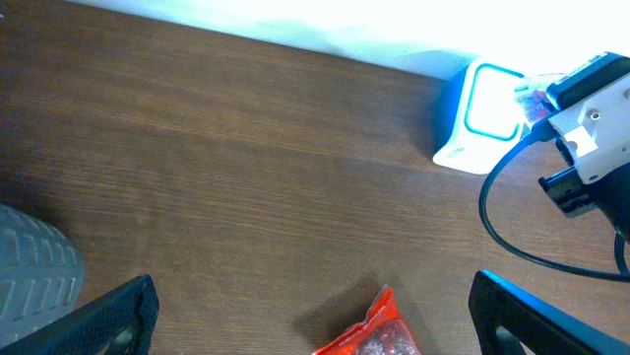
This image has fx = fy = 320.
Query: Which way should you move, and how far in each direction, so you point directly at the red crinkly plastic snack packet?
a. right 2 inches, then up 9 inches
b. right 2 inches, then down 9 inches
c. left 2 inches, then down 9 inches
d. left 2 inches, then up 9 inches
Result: b
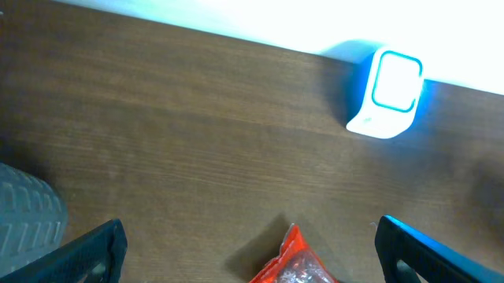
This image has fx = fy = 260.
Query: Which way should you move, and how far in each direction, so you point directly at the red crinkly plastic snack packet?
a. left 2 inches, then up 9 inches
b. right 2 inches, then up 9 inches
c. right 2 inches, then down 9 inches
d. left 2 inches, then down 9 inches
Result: c
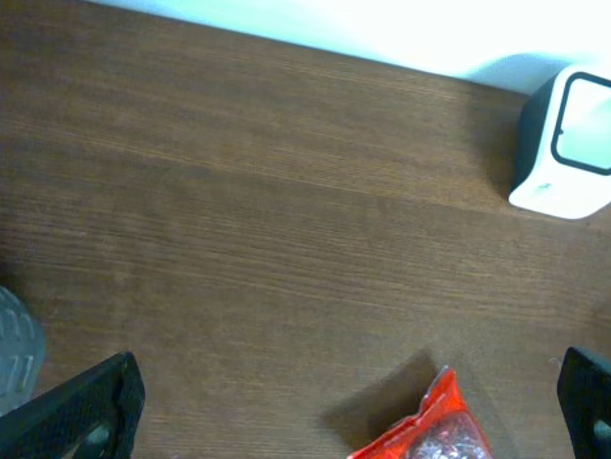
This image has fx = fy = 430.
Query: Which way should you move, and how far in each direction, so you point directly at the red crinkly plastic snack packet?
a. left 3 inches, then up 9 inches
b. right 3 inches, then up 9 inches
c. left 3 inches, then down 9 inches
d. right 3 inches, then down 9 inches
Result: d
